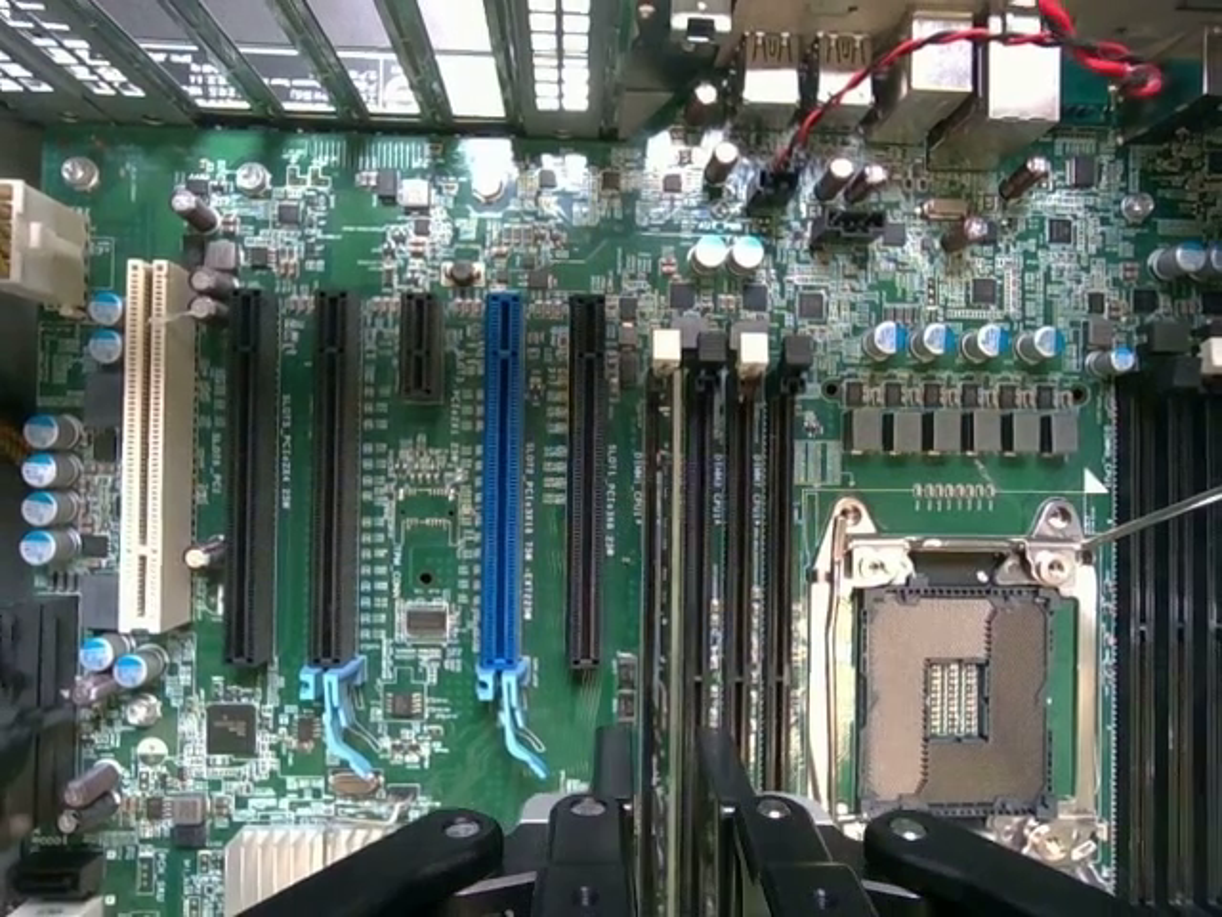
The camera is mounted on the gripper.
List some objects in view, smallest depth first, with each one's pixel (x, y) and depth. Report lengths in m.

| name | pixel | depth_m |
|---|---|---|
| white expansion slot | [159, 367] | 0.172 |
| black expansion slot | [703, 375] | 0.178 |
| blue expansion slot | [501, 665] | 0.179 |
| silver heat sink | [260, 860] | 0.181 |
| black expansion slot | [787, 381] | 0.181 |
| black expansion slot | [422, 371] | 0.182 |
| black expansion slot | [252, 472] | 0.183 |
| black expansion slot | [335, 541] | 0.185 |
| black expansion slot | [587, 467] | 0.188 |
| black memory slot | [737, 621] | 0.191 |
| black expansion slot | [1167, 818] | 0.195 |
| green motherboard | [948, 390] | 0.196 |

